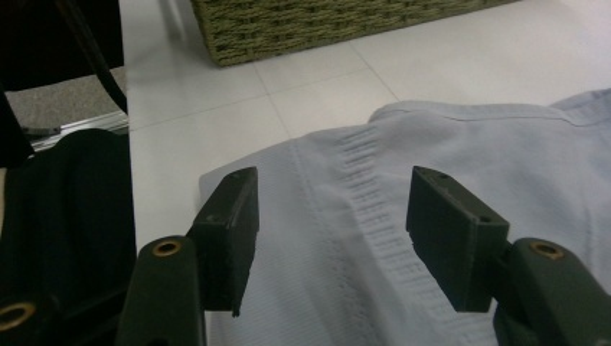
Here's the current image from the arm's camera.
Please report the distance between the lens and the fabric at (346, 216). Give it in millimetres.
140 millimeters, roughly.
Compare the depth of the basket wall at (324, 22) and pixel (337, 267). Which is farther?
The basket wall at (324, 22) is further.
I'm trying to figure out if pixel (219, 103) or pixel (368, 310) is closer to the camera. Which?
That would be pixel (368, 310).
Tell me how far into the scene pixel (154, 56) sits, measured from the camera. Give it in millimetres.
It's about 285 millimeters away.
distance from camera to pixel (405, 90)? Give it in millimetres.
Depth: 253 millimeters.
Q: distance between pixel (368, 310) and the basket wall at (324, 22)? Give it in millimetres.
238 millimeters or so.
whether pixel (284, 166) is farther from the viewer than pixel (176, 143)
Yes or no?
no
